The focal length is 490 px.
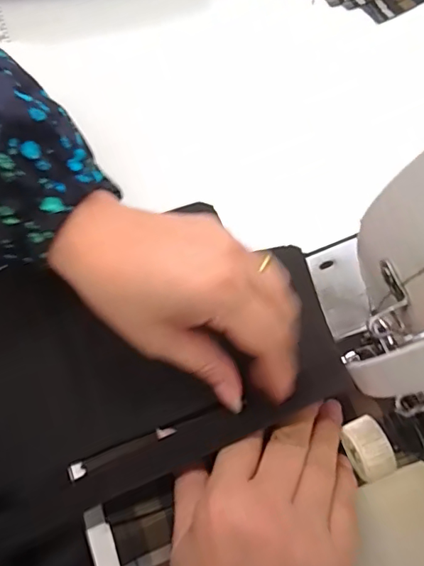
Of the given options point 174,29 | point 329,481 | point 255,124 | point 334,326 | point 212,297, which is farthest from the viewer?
point 255,124

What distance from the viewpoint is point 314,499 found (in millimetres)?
263

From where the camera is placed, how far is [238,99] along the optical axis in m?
0.450

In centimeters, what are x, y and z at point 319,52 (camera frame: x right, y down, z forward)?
(9.8, -21.0, 42.0)

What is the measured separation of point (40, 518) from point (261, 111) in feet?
1.188

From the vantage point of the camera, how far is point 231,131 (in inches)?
18.22

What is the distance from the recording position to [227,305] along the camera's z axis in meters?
0.243

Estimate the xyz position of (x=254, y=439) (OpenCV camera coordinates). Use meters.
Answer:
(0.023, 0.081, 0.280)

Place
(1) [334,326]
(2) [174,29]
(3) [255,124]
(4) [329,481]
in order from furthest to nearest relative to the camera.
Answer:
1. (3) [255,124]
2. (2) [174,29]
3. (1) [334,326]
4. (4) [329,481]

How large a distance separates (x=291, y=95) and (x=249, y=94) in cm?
4.0

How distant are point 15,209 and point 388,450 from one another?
197mm

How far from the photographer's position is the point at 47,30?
404 millimetres

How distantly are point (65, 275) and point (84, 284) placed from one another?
1.1 centimetres

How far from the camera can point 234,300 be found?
9.57 inches

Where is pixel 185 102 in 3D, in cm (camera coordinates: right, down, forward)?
(-2.5, -17.5, 45.3)

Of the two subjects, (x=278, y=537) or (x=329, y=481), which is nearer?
(x=278, y=537)

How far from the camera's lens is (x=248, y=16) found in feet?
1.353

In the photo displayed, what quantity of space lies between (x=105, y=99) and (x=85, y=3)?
8.5 centimetres

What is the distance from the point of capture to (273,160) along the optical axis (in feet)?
1.532

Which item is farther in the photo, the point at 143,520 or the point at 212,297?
the point at 143,520

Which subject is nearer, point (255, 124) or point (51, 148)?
point (51, 148)

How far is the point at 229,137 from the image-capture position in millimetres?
465

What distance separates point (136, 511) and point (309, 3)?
410 mm
